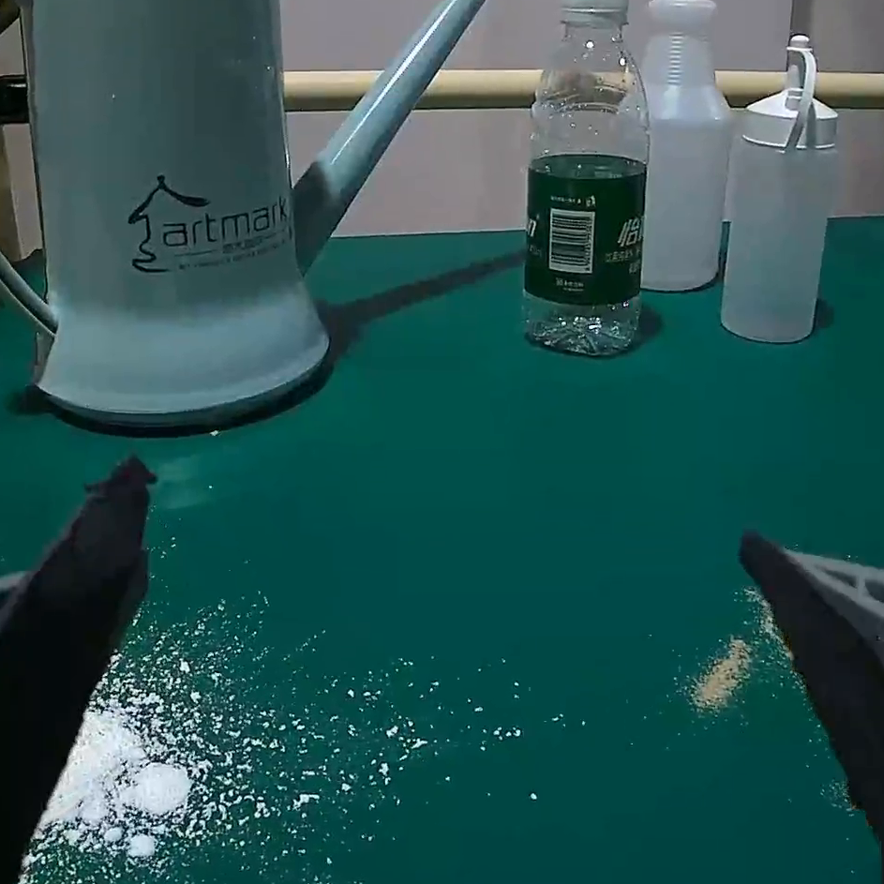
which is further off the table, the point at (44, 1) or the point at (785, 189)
The point at (44, 1)

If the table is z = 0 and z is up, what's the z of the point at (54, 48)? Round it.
Approx. 16 centimetres

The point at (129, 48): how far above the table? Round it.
Approx. 16 centimetres

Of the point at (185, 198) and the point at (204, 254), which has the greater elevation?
The point at (185, 198)

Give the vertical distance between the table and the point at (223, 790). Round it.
Approx. 0 centimetres

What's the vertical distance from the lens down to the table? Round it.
Approx. 19 centimetres

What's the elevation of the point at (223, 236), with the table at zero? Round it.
Approx. 8 centimetres

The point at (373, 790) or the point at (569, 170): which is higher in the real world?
The point at (569, 170)

